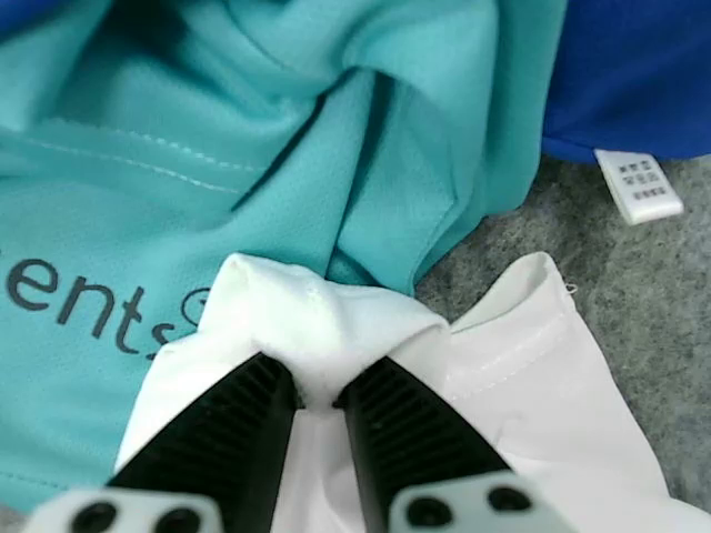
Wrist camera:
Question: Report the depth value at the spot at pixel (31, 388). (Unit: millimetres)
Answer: 131

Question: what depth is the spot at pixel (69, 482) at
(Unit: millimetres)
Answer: 136

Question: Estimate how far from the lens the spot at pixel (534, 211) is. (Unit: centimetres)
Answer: 14.4

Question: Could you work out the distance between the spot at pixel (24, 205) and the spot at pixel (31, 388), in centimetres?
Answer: 4.9

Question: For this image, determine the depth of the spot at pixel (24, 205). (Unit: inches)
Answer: 4.5

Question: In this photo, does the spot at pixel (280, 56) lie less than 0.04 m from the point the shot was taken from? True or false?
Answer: false

